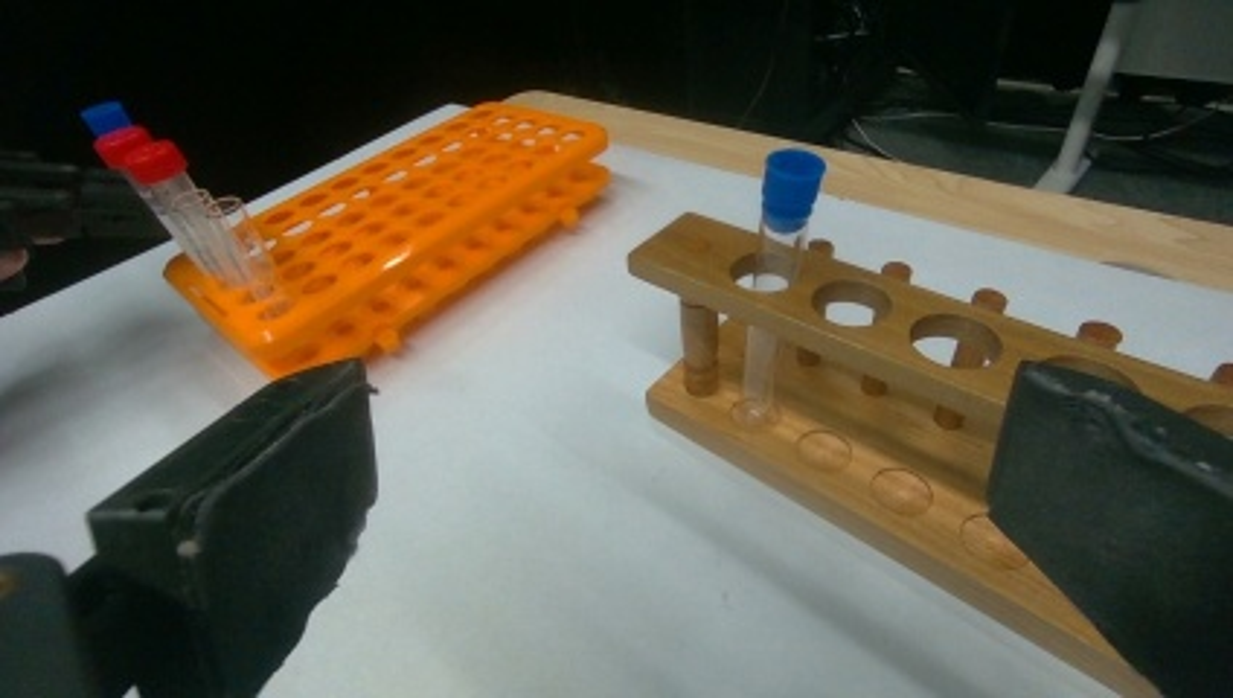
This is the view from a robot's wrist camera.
Question: Planning a pinch grasp: is the ribbed blue plastic cap seen at [795, 167] narrower than the 35 mm finger gap?
Answer: Yes.

